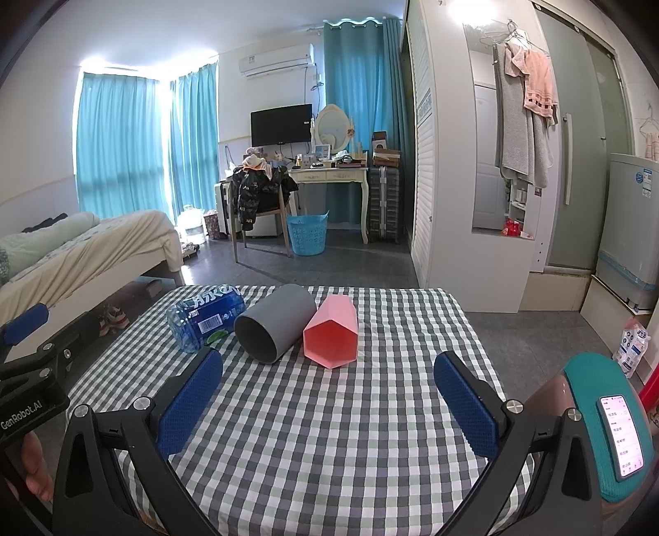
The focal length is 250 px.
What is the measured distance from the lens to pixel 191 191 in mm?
3122

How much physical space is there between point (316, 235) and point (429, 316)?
1.752 metres

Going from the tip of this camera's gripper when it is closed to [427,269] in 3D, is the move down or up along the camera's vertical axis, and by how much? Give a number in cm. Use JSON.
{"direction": "up", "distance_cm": 7.4}

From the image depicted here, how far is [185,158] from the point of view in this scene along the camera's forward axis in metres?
2.928

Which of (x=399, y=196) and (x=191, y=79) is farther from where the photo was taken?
(x=191, y=79)

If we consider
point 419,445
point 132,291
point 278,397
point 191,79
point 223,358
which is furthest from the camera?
point 191,79

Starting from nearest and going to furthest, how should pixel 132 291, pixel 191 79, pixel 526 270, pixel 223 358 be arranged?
1. pixel 223 358
2. pixel 526 270
3. pixel 132 291
4. pixel 191 79

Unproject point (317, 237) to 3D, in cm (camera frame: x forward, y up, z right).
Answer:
(209.1, 32.8, -9.7)

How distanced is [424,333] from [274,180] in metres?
1.704

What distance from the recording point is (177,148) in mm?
2871

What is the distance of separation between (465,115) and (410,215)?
54.97 inches

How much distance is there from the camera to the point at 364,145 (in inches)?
92.39

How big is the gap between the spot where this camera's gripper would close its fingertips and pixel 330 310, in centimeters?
17.8

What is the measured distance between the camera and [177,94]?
250.4 centimetres

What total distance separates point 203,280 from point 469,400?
1.972 metres

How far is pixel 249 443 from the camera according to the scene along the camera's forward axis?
19.7cm

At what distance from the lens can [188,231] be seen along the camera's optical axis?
2.588m

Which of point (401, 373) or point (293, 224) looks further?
point (293, 224)

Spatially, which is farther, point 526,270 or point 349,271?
point 349,271

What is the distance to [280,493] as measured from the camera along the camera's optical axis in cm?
15.0

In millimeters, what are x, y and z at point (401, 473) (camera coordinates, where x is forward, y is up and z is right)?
(163, -168, 62)

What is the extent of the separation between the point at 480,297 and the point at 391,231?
124.1 cm

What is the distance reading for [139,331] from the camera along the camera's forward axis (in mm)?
346

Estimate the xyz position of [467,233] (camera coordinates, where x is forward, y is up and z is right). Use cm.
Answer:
(106.7, 20.7, 65.5)

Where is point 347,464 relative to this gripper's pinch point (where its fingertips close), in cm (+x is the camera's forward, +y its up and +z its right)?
(4.9, -12.7, 1.5)

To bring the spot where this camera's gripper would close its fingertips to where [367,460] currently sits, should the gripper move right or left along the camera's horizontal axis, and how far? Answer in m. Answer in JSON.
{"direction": "right", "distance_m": 0.032}

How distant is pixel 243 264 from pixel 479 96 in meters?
1.987
